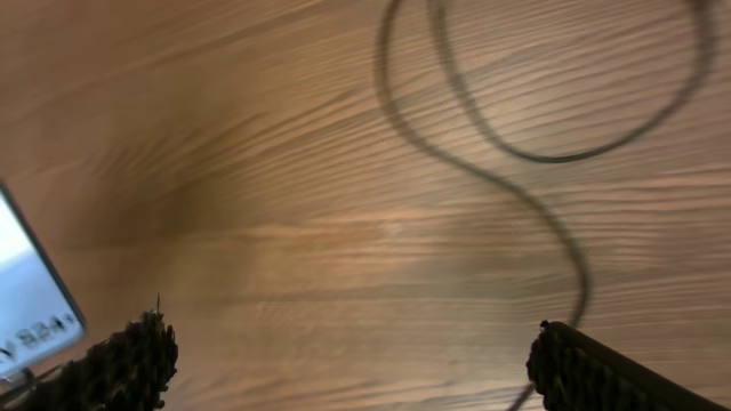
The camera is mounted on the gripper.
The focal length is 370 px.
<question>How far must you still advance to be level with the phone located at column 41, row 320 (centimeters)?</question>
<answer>8.7 centimeters</answer>
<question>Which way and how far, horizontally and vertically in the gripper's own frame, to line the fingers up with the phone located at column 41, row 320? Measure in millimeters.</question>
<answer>181 millimeters left / 74 millimeters down</answer>
